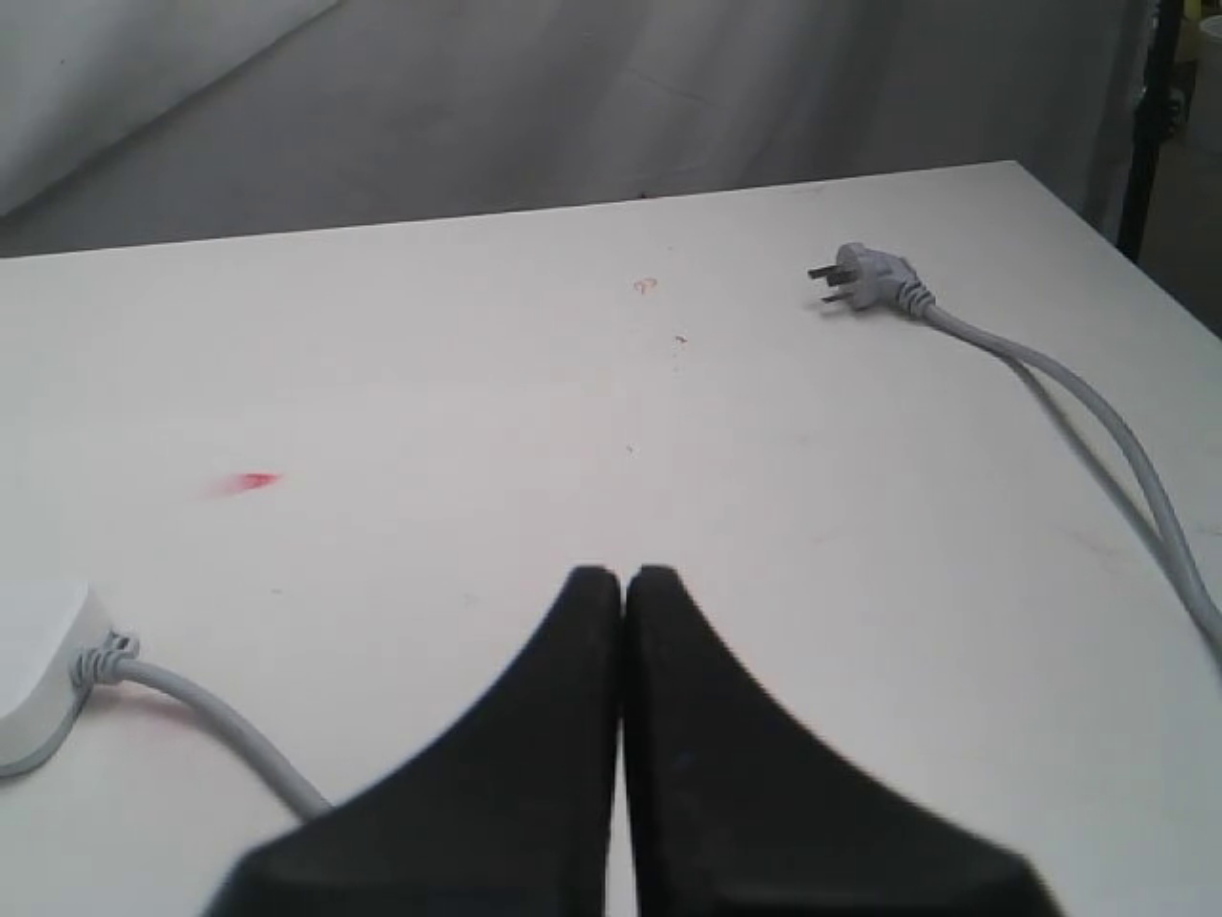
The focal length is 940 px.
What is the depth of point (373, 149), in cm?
91.0
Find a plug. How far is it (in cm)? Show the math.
Location: (867, 277)
Endpoints: (823, 267), (932, 296)
Apparent size = √((932 - 823)² + (296 - 267)²) = 113 px
Actual size ≈ 5.9 cm
Distance from the camera = focal length · actual size / apparent size = 940 · 5.9 / 113 = 49.1 cm
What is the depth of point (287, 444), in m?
0.456
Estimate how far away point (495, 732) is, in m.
0.077
